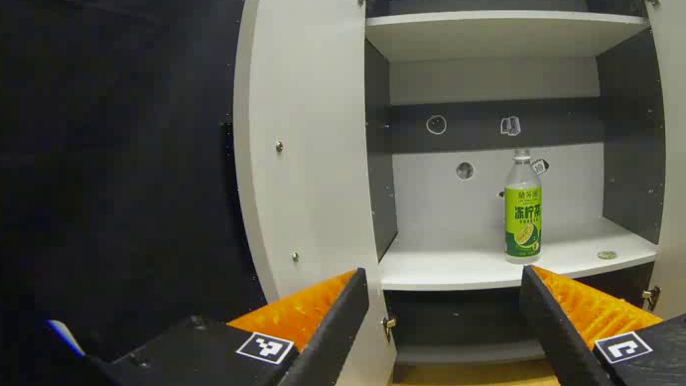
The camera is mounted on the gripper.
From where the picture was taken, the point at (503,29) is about 39.4 centimeters away.
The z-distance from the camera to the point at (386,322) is 47.3 centimeters.
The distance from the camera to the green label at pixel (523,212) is 43.4 centimeters.
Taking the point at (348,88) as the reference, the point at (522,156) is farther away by 6.7 centimeters.
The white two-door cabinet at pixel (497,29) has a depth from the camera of 39.7 centimeters.
